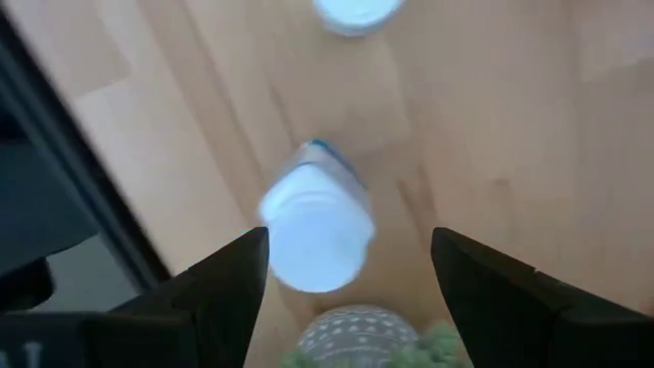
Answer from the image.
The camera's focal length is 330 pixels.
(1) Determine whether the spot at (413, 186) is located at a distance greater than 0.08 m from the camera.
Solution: yes
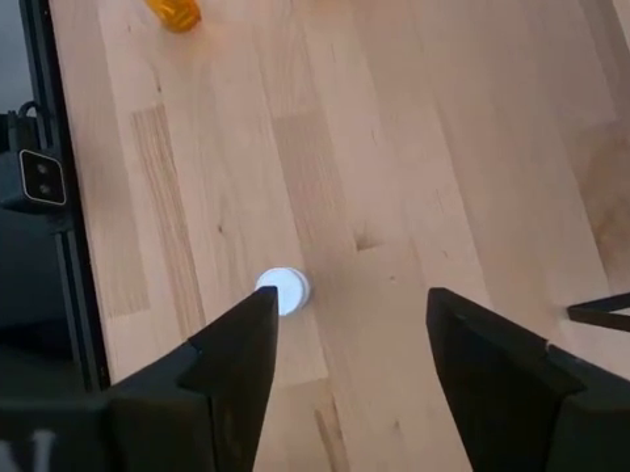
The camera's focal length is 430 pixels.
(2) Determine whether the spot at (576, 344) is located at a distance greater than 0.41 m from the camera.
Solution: no
